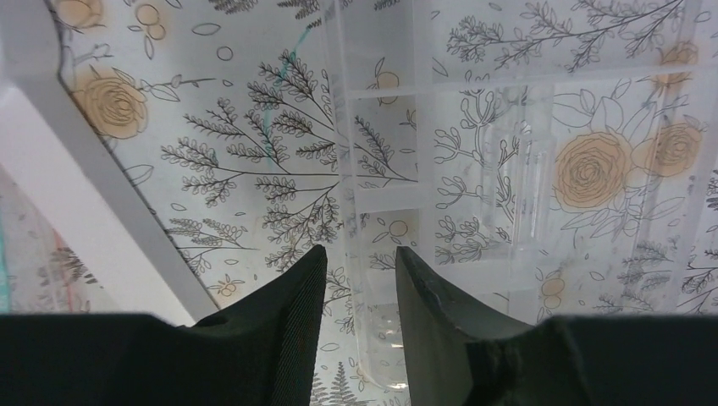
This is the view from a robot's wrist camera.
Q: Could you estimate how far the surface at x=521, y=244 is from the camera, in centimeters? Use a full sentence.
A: From where the picture was taken, the surface at x=521, y=244 is about 18.9 centimeters away.
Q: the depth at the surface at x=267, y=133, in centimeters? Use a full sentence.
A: The camera sees the surface at x=267, y=133 at a depth of 16.4 centimeters.
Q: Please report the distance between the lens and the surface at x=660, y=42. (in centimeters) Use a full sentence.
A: The surface at x=660, y=42 lies at roughly 15.7 centimeters from the camera.
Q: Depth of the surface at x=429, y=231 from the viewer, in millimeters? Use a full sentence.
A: Relative to the camera, the surface at x=429, y=231 sits at a depth of 184 millimeters.
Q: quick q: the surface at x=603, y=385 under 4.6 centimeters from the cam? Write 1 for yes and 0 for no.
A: 1
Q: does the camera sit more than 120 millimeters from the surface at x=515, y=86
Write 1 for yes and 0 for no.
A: 1
